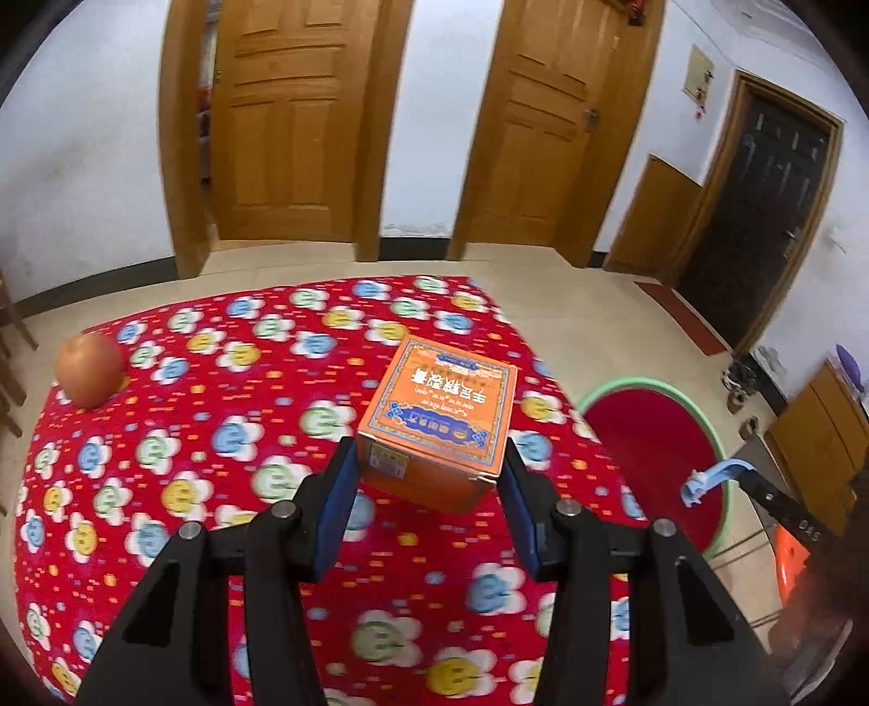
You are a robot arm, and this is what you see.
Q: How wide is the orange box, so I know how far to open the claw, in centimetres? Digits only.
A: 4.3
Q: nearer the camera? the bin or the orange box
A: orange box
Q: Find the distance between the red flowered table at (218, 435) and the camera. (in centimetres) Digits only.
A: 20.8
